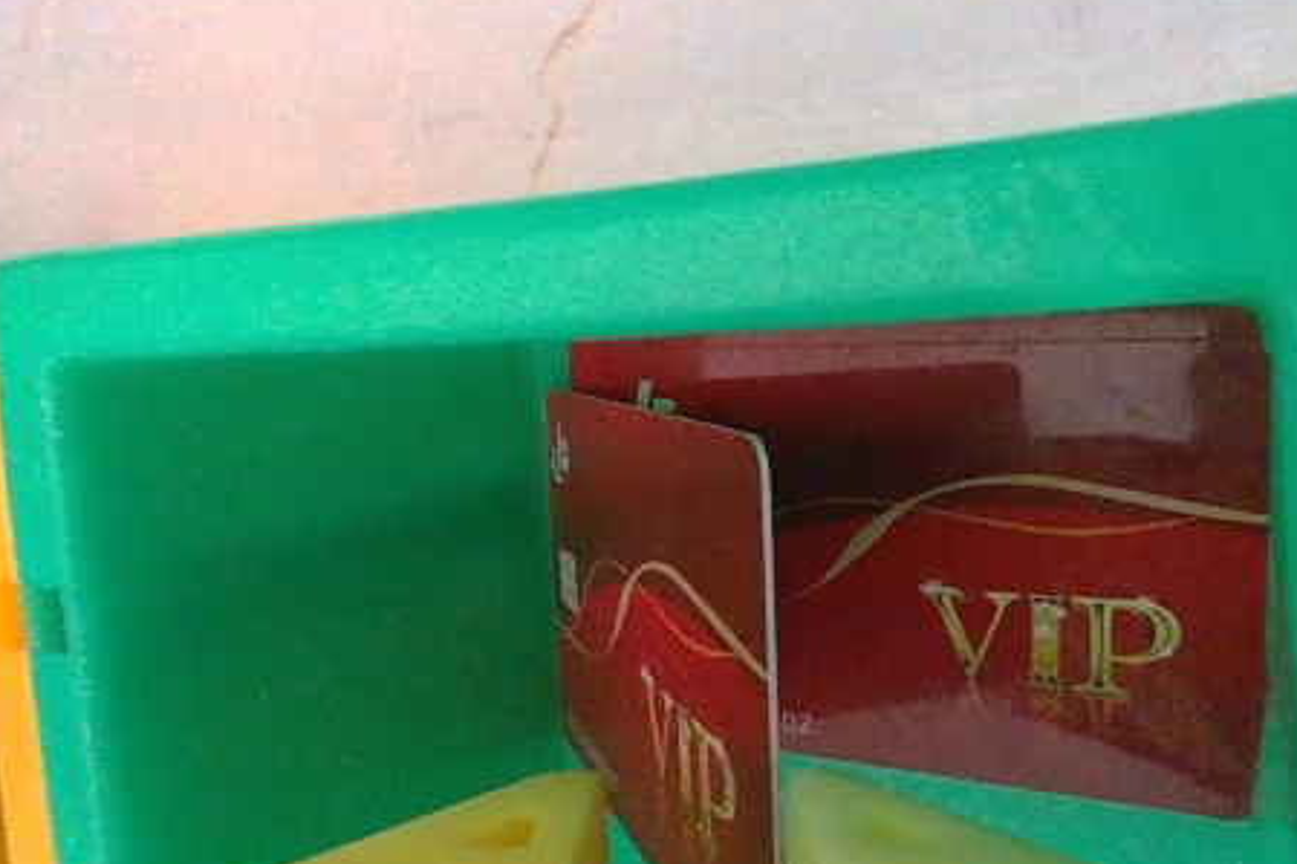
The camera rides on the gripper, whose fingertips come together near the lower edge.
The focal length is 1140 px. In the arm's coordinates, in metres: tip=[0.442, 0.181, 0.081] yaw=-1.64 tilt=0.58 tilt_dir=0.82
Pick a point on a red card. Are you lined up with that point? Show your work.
Red card: pixel (660, 495)
Spot straight below the gripper: (769, 763)
Gap right in the image ≈ -0.018 m
Gap up in the image ≈ 0.022 m
Image right, in the arm's axes = (cos(yaw), sin(yaw)) = (cos(-1.64), sin(-1.64)) = (-0.069, -0.998)
Image up, in the arm's axes = (-sin(yaw), cos(yaw)) = (0.998, -0.069)
Move = gap right · image right + gap up · image up = -0.018 · (-0.069, -0.998) + 0.022 · (0.998, -0.069) = (0.023, 0.016) m
Goal = tip + move = (0.442, 0.181) + (0.023, 0.016) = (0.465, 0.197) m
Distance to move = √(0.023² + 0.016²) = 0.028 m
Lined up (within 0.02 m)? 0.028 ≥ 0.02, so no
